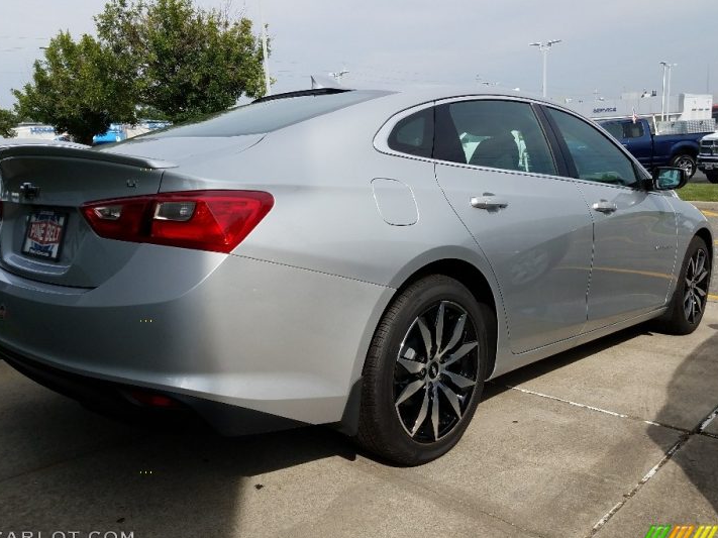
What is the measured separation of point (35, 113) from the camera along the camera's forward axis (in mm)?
37870

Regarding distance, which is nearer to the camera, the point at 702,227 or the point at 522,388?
the point at 522,388

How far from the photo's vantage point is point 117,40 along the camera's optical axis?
32.4 meters

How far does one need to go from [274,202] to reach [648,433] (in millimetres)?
2111

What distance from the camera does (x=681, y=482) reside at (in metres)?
2.69

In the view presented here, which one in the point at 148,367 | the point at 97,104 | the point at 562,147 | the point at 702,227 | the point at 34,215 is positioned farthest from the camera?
the point at 97,104

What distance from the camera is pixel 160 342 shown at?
213 cm

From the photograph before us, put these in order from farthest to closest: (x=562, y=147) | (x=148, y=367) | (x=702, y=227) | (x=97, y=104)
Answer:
(x=97, y=104)
(x=702, y=227)
(x=562, y=147)
(x=148, y=367)

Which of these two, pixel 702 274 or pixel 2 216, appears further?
pixel 702 274

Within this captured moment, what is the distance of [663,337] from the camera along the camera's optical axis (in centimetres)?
482

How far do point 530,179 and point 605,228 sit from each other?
68 cm

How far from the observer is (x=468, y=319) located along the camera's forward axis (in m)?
2.93

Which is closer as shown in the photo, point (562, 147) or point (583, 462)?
point (583, 462)

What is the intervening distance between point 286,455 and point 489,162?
5.39ft

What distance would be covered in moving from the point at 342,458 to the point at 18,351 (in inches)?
54.3

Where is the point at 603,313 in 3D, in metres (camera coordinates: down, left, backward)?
(0.25, -1.38, -3.82)

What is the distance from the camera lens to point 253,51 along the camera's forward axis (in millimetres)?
30678

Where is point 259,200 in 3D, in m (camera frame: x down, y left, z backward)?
(-0.23, 0.33, -2.23)

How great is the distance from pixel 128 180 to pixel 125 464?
1.29 meters

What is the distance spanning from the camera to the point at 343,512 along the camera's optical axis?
2.48 meters

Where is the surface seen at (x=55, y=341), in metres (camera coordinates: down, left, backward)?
(0.26, 1.07, -2.34)

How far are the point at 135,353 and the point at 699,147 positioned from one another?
21377mm

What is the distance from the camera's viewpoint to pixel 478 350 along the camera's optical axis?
300cm
